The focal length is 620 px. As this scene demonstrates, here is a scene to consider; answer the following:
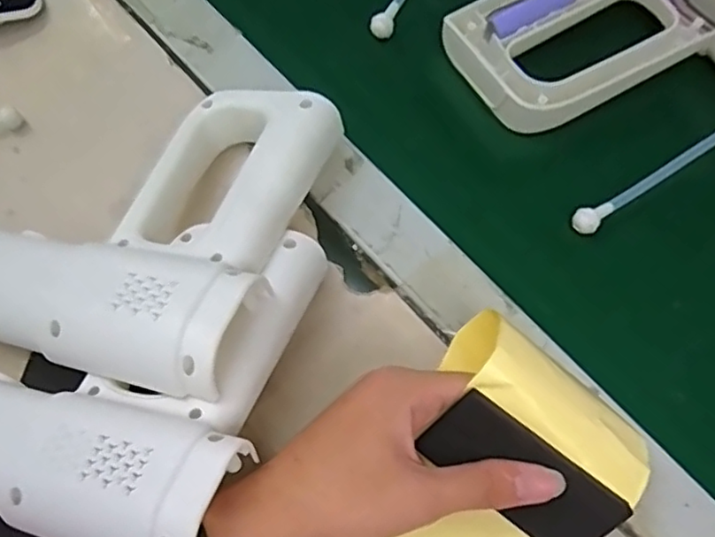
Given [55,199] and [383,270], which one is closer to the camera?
[383,270]

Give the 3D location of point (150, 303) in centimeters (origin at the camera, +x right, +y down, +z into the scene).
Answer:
(-9.5, 1.6, 27.6)

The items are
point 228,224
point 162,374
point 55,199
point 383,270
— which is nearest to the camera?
point 162,374

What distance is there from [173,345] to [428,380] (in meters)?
0.115

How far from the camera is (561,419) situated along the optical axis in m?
0.293

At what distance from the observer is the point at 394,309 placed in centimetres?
35.4

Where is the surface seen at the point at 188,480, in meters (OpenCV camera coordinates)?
(-0.069, 0.086, 0.239)

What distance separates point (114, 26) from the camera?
422 mm

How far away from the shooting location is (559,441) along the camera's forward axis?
0.285 m

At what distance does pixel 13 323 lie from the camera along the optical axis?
12.03 inches

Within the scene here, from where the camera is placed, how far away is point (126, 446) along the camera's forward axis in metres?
0.249

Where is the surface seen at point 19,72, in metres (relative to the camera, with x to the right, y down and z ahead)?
(-0.228, -0.130, 0.413)

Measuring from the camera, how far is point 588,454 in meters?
0.289

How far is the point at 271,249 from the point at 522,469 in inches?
6.28

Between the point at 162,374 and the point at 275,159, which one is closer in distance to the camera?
the point at 162,374

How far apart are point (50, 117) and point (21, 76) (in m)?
0.034

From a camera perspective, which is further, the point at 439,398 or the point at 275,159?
the point at 275,159

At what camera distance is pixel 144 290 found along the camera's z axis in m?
0.281

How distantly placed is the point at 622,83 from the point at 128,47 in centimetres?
31.1

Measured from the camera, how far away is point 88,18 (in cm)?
42.3

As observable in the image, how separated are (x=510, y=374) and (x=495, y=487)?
0.051 metres

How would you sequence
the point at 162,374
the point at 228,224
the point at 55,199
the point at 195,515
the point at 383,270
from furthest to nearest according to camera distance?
1. the point at 55,199
2. the point at 383,270
3. the point at 228,224
4. the point at 162,374
5. the point at 195,515

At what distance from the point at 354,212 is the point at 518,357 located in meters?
0.129
